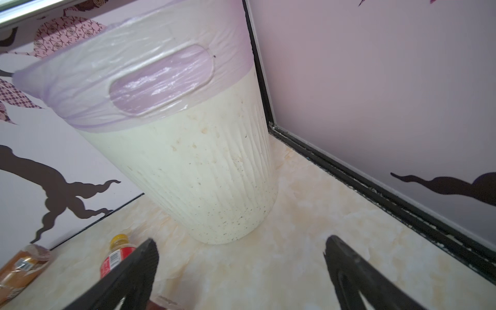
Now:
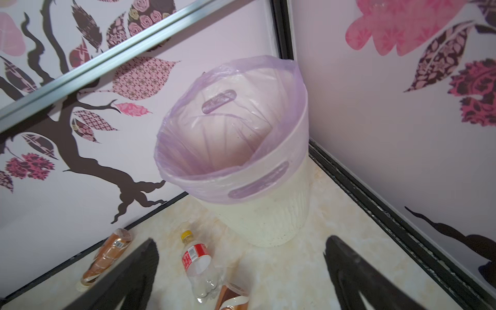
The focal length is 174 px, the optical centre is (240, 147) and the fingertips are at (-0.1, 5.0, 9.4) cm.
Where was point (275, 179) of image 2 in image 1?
[191, 77]
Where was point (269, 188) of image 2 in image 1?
[185, 96]
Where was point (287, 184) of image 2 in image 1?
[219, 103]
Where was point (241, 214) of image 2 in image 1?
[154, 156]
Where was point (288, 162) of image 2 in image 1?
[207, 52]
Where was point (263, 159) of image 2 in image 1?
[151, 13]
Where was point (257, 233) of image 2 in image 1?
[197, 208]
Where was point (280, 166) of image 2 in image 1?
[192, 51]
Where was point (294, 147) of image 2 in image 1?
[216, 26]
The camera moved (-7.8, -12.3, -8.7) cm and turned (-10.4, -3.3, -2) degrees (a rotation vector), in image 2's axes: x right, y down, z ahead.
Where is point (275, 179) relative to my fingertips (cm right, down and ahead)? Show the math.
Same point in image 1: (191, 77)
Lens distortion: small
Corrected for the turn = (191, 77) rotated by (10.4, 3.3, 2) degrees = (201, 37)
Shift in y = 37 - 179 = -142 px
Pixels from centre = 37 - 147 = -110 px
Depth = (focal length * move down - pixels from centre * move ahead) / shift = (174 * (-12.3) - (-110) * (-8.7)) / (-142) = (-2140.2 - 957) / (-142) = -3097.2 / (-142) = 21.8 cm
Right of the camera ≈ 4.3 cm
Down from the camera ≈ 3.8 cm
Offset = (right, down, depth) - fingertips = (4.3, 3.8, 21.8) - (-0.1, 5.0, 9.4) = (4.4, -1.2, 12.4) cm
Would closing now pinch that exact spot? no
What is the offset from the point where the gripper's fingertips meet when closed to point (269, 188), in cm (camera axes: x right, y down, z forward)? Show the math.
Same point in image 1: (185, 96)
Lens distortion: small
Corrected for the turn = (185, 96) rotated by (10.4, 3.3, 2) degrees = (195, 59)
Shift in y = 59 - 188 = -129 px
Pixels from centre = 59 - 147 = -88 px
Depth = (focal length * move down - pixels from centre * move ahead) / shift = (174 * (-12.3) - (-88) * (-8.7)) / (-129) = (-2140.2 - 765.6) / (-129) = -2905.8 / (-129) = 22.5 cm
Right of the camera ≈ 3.8 cm
Down from the camera ≈ 5.0 cm
Offset = (right, down, depth) - fingertips = (3.8, 5.0, 22.5) - (-0.1, 5.0, 9.4) = (3.9, 0.0, 13.1) cm
Would closing now pinch that exact spot? no
